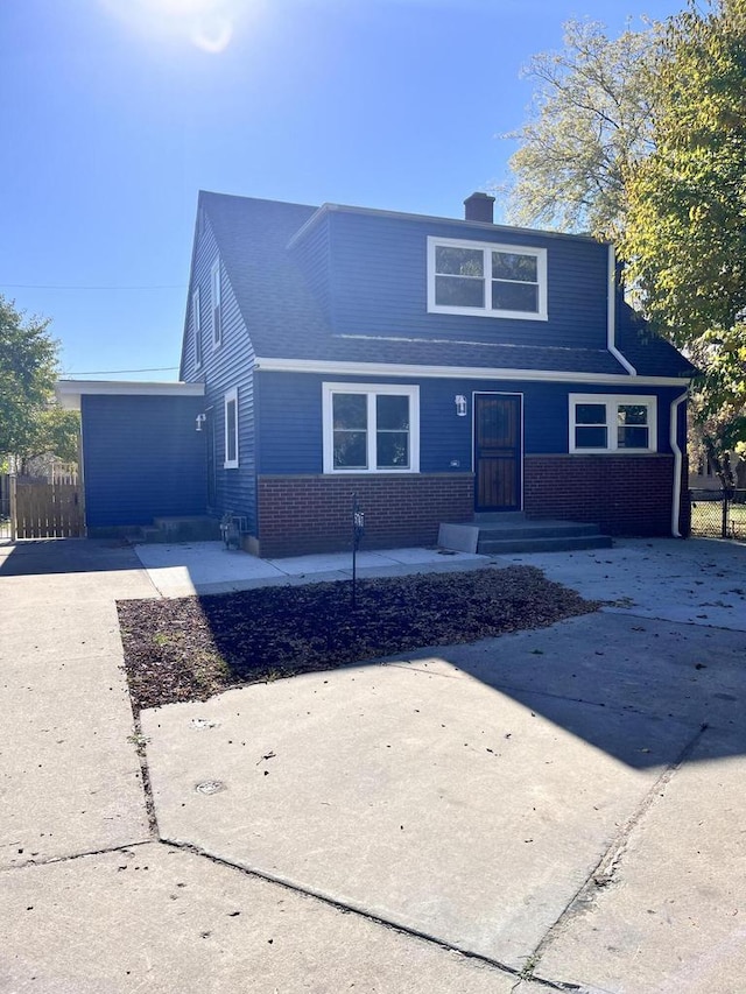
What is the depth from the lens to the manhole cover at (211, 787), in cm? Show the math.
Edge pixels: (194, 787), (224, 787)
Actual size parallel to the image plane: about 15.1 cm
Size in the image = 224 - 194 = 30 px
Focal length: about 680 px
Distance = focal length * actual size / size in the image = 680 * 15.1 / 30 = 342.3 cm
